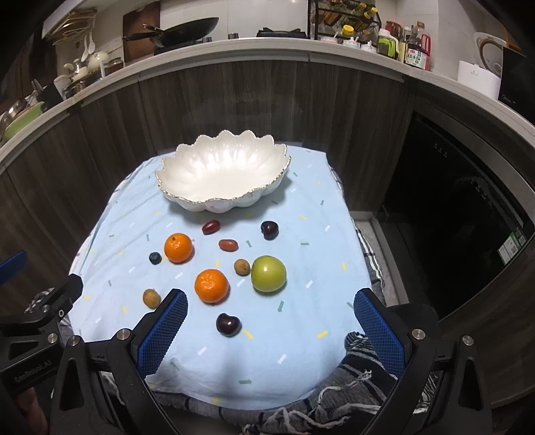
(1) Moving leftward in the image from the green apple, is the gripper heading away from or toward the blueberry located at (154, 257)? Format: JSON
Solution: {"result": "toward"}
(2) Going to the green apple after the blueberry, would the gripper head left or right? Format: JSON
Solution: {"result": "right"}
